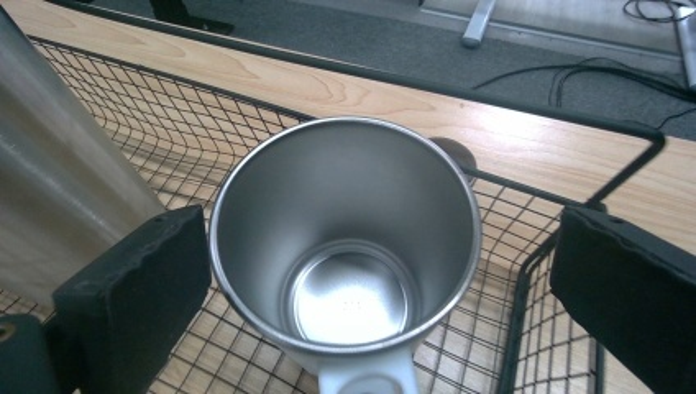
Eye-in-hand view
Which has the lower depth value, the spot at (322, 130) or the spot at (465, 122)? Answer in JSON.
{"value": "spot at (322, 130)"}
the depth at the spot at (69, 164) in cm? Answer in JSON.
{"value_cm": 15.4}
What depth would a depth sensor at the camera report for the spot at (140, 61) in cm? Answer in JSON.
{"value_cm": 33.3}
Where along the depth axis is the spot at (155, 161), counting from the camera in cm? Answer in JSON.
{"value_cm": 26.6}
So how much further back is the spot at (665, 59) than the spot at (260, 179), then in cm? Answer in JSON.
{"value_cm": 121.4}
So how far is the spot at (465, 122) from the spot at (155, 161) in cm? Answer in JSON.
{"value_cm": 23.9}
